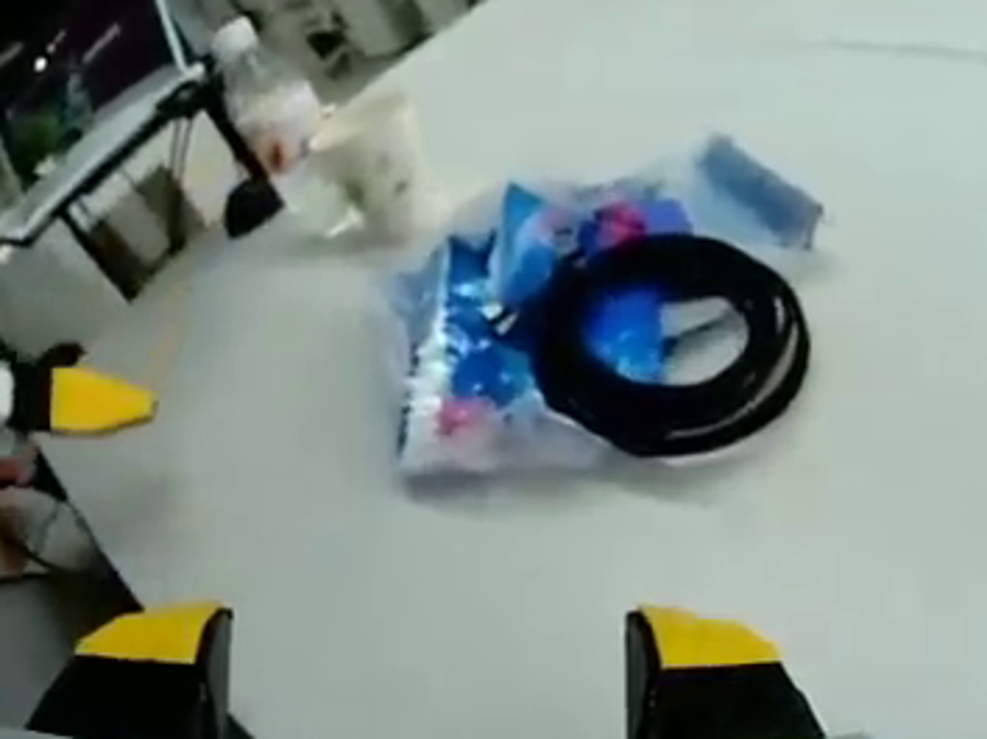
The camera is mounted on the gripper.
Operator: Teleop here, how wide is the cup so I can set the jaws (millimeters)? Just the number.
Robot: 64
Operator: The cup is how far from the camera (millimeters)? Just the number.
Robot: 341
